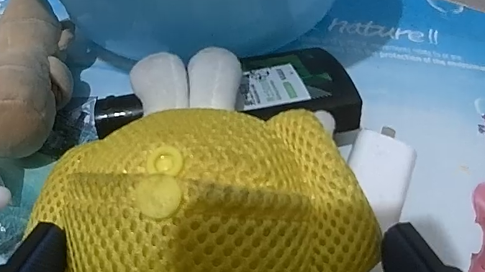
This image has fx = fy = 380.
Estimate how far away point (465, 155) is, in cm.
17.6
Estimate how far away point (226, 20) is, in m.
0.18
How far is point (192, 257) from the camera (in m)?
0.09
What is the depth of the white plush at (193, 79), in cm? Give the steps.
Real size: about 4.6 cm
Endpoints: (131, 83), (241, 77)
Size in pixels = sqrt((241 - 131)^2 + (83 - 77)^2) = 110 px
Distance from the camera = focal length * real size / size in pixels = 380 * 4.6 / 110 = 15.9 cm
